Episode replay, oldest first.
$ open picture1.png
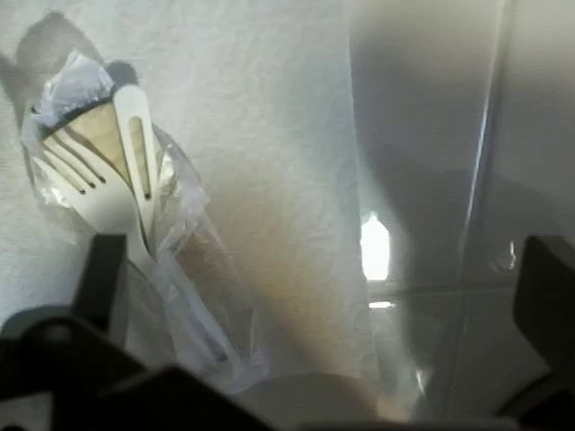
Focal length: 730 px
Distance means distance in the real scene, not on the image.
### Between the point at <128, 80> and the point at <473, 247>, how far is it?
~17.7 cm

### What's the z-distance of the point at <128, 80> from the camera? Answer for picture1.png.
~27.4 cm

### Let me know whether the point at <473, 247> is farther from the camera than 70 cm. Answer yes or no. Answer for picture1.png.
No

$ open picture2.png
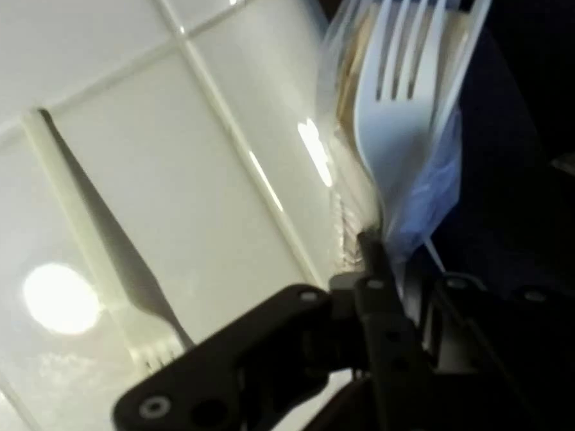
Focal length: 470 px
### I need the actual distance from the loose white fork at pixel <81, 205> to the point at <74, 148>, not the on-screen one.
~2.5 cm

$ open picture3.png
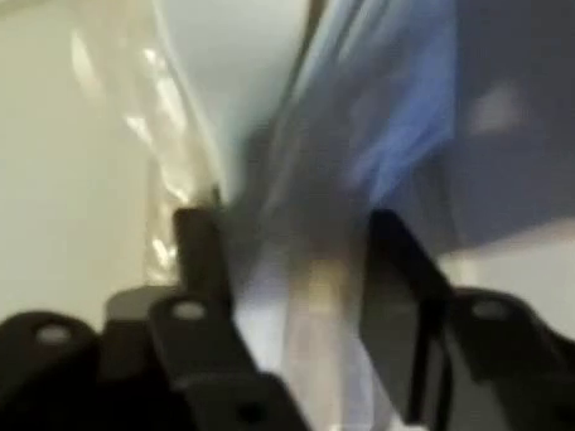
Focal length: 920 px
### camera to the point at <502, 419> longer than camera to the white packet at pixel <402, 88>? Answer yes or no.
No

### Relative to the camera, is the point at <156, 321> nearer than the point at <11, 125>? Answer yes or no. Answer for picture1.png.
No

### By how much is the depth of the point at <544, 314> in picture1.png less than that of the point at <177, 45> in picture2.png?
3.2 cm

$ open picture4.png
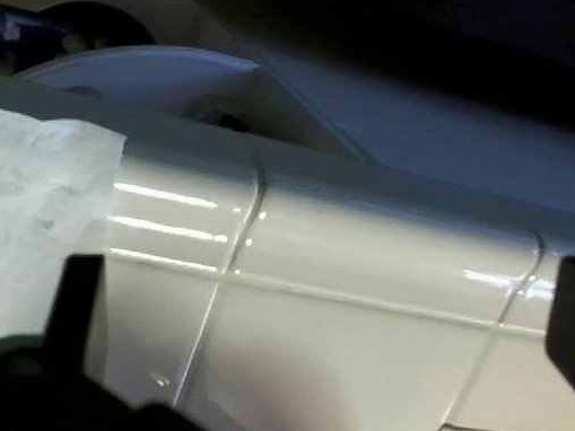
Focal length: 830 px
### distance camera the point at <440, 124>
~69.5 cm

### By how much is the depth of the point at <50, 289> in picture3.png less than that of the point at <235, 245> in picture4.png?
17.7 cm

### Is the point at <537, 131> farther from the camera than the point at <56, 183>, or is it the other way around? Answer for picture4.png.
The point at <537, 131>

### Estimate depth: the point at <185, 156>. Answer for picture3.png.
~17.2 cm

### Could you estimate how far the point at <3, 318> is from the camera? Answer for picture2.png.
~22.4 cm

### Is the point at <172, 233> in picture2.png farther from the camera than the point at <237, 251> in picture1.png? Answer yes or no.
No

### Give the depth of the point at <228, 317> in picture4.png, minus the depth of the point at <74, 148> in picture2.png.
19.0 cm

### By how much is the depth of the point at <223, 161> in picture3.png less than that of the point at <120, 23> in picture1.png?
10.3 cm

